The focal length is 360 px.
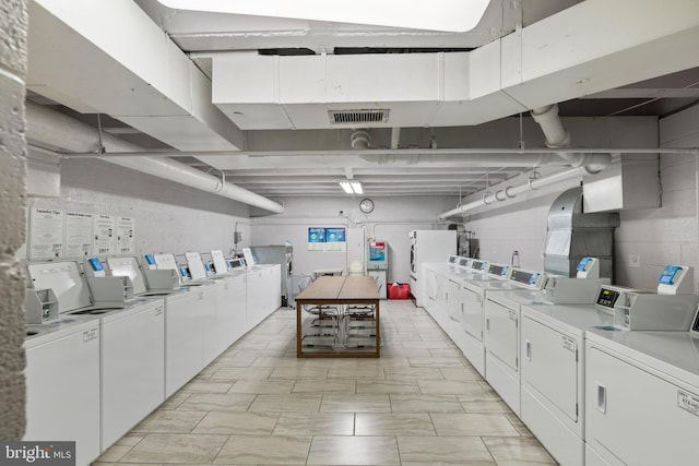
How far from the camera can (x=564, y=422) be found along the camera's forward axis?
91.7 inches

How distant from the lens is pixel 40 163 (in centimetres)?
279

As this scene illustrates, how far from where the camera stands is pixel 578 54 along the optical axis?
1.82m

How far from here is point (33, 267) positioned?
280cm

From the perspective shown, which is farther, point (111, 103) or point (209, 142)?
point (209, 142)

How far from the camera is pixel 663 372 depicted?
5.26ft

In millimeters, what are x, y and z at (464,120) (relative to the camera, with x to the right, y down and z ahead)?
(843, -823, 2625)

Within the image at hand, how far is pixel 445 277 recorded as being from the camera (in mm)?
5809

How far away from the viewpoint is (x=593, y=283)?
2955 millimetres

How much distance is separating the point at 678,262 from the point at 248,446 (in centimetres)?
385

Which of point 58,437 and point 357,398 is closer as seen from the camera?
point 58,437

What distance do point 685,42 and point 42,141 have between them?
12.9ft

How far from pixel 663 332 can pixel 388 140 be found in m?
2.63

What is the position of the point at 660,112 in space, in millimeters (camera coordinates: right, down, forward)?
(3008, -1163, 3473)

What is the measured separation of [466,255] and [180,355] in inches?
268

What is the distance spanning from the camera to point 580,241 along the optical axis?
3.80 metres

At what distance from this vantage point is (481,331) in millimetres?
3988

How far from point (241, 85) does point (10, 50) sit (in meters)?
1.83

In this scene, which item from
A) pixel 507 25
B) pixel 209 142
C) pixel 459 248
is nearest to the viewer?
pixel 507 25

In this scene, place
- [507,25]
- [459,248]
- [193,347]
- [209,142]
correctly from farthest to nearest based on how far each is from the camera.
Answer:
[459,248] → [193,347] → [209,142] → [507,25]

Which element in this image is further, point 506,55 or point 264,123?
point 264,123

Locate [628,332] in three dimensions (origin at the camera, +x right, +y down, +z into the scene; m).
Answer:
(1.65, 0.59, 2.12)

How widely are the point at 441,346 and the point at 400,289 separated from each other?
154 inches
